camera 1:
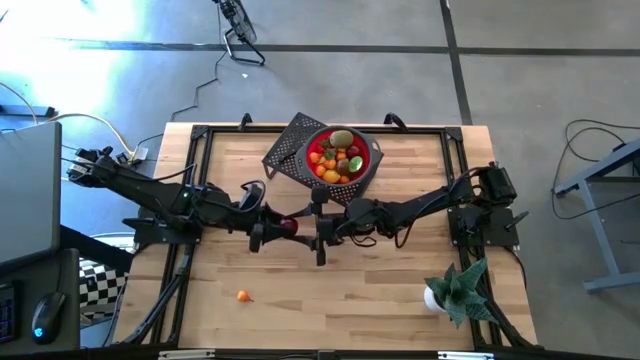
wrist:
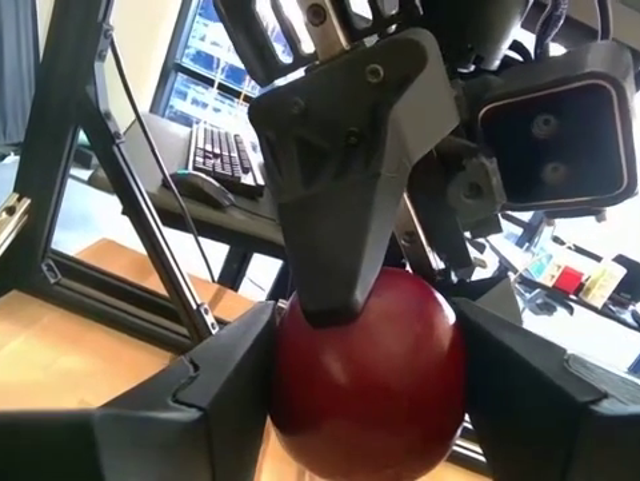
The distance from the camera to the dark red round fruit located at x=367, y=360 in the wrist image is 81 mm.
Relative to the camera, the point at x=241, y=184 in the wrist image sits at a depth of 858 mm.
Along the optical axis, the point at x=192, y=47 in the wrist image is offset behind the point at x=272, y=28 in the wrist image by 3186 mm.
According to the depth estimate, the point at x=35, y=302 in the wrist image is 469 mm from the camera.
